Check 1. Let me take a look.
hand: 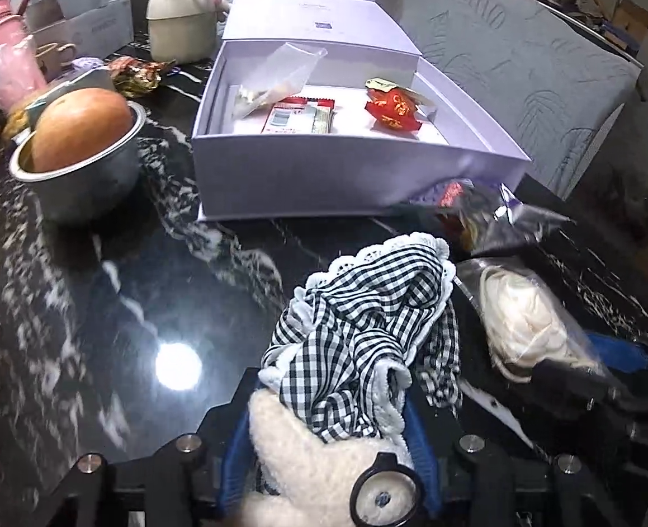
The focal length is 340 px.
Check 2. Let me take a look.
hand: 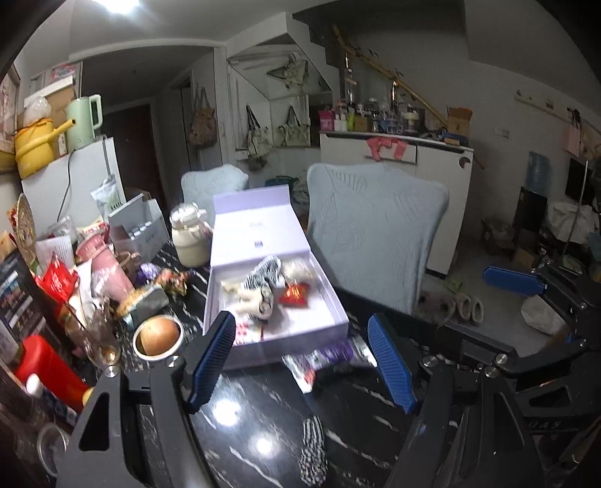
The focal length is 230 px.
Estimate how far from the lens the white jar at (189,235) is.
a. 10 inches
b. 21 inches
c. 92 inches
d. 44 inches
b.
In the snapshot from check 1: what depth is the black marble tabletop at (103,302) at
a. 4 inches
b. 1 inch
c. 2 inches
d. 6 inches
d.
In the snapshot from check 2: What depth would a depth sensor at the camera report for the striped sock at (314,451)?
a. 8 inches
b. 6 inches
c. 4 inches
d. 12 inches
a.
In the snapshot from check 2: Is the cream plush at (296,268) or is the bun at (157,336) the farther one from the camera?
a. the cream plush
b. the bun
a.
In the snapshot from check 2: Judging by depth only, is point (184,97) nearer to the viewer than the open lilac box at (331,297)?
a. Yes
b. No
b.
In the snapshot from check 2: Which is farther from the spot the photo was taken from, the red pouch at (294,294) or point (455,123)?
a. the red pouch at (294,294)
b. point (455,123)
b.
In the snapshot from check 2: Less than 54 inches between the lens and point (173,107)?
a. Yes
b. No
b.
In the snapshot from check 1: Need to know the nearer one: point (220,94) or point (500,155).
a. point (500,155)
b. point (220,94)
a.
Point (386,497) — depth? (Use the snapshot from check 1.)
3 inches
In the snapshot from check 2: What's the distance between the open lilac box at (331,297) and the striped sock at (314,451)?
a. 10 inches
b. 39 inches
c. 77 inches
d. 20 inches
a.
